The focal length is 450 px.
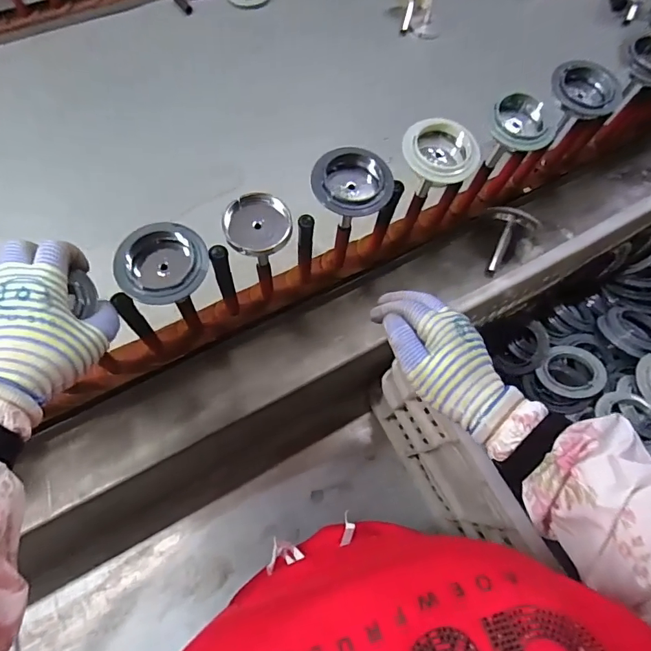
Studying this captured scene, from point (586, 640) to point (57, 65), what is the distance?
96.3 cm

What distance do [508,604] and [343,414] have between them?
1.644ft

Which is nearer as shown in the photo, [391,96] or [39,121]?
[39,121]

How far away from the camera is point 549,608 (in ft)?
0.697

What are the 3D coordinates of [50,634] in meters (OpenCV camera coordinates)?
(-0.359, 0.404, 0.587)

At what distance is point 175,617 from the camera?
617mm

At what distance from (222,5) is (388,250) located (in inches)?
22.47

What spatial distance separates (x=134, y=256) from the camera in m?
0.410

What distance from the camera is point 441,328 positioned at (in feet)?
1.344

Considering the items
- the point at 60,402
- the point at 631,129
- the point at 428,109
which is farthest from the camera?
the point at 428,109

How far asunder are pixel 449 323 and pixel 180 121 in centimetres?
70.7

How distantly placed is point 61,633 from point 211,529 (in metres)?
0.222

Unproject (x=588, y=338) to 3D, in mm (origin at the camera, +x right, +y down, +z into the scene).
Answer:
(353, 17, 603)

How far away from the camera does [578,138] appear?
24.96 inches

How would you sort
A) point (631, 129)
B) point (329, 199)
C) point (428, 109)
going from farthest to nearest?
point (428, 109), point (631, 129), point (329, 199)

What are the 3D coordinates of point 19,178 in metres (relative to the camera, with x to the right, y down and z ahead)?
(-0.488, -0.235, 0.717)

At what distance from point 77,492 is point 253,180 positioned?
0.666 m

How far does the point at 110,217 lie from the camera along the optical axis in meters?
0.809

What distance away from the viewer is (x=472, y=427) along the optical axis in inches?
15.79

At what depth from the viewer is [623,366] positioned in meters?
0.585

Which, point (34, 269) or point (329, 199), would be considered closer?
point (34, 269)

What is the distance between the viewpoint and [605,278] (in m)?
0.630

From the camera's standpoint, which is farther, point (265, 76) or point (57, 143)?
point (265, 76)
